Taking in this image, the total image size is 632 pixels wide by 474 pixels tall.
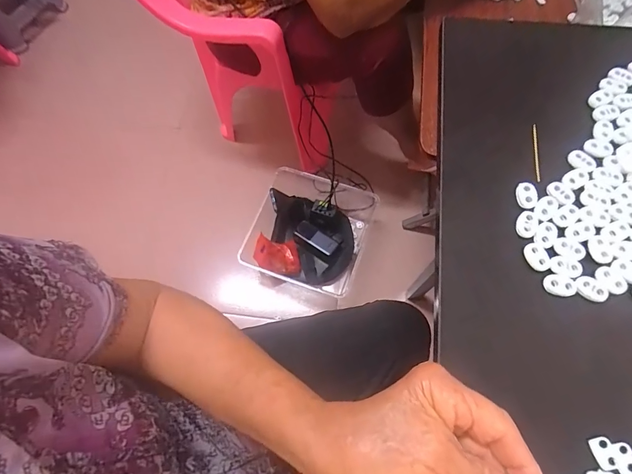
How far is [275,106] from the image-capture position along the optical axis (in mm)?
1059

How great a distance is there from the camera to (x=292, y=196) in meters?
1.141

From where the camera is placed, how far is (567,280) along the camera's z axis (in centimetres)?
28.0

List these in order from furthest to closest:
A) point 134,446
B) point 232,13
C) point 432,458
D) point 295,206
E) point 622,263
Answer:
point 295,206, point 232,13, point 622,263, point 134,446, point 432,458

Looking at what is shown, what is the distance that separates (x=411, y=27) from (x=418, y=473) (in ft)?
2.452

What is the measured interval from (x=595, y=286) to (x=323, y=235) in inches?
32.07

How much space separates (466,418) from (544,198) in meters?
0.198

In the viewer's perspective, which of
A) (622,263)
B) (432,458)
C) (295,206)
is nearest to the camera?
(432,458)

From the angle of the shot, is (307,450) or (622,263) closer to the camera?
(307,450)

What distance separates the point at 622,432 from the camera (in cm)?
24.7

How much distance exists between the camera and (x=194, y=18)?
2.619 feet

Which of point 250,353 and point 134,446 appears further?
point 250,353

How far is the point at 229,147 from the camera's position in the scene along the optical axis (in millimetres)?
1400

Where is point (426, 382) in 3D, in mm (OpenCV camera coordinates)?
(61, 81, 205)

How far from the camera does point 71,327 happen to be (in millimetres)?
232

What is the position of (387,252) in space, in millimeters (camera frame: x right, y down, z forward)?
(224, 47, 1156)

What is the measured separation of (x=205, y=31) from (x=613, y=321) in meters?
0.869

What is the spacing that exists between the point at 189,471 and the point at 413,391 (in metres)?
0.184

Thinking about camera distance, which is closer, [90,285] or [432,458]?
[432,458]

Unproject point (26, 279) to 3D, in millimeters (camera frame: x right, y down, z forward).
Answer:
(-168, 25, 216)

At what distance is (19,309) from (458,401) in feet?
0.800

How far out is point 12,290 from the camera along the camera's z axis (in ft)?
0.668

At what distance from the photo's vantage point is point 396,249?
1.150m
